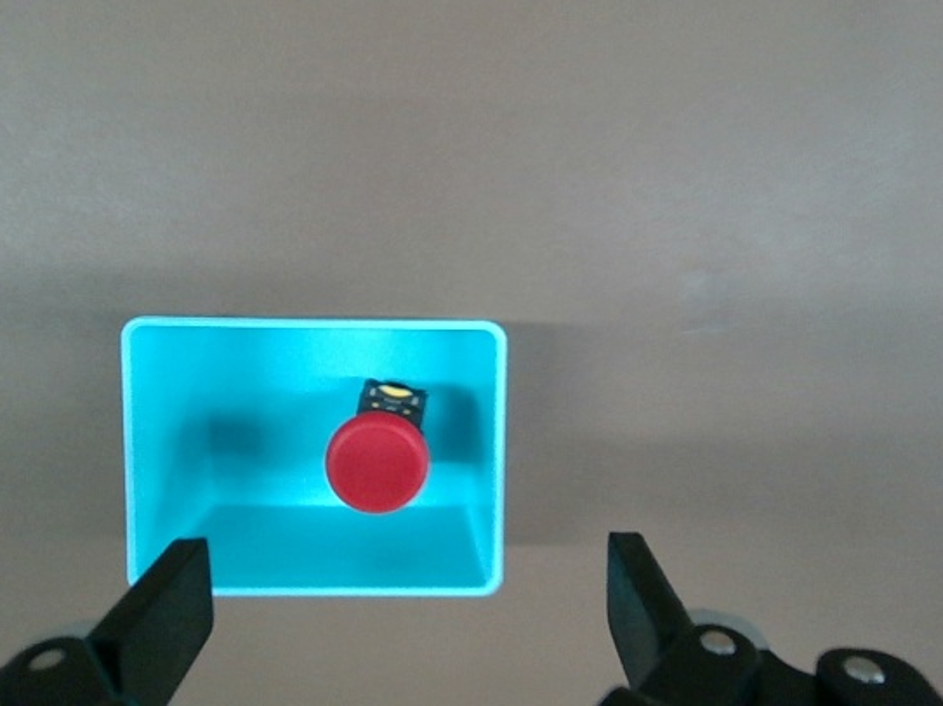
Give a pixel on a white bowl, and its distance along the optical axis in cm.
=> I can't find the white bowl in this picture.
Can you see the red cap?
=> Yes
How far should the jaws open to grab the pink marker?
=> There isn't a pink marker in this view.
